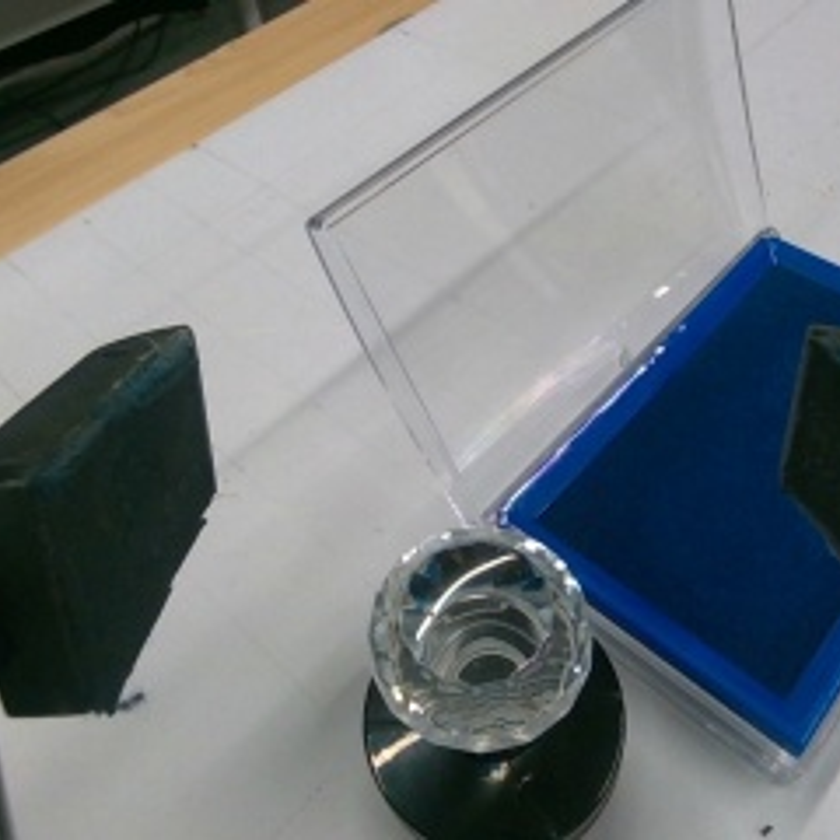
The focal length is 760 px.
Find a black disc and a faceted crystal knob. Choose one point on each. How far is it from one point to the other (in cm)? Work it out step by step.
Black disc: at (526, 792), depth ≈ 14.0 cm
Faceted crystal knob: at (498, 596), depth ≈ 11.9 cm
Difference in the image plane ≈ 4.2 cm
Depth difference = 14.0 − 11.9 = 2.1 cm
Total distance = √(difference in the image plane² + depth difference²) = √(4.2² + 2.1²) = 4.7 cm
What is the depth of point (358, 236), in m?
0.149
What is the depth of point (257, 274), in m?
0.272
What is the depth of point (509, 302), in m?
0.186
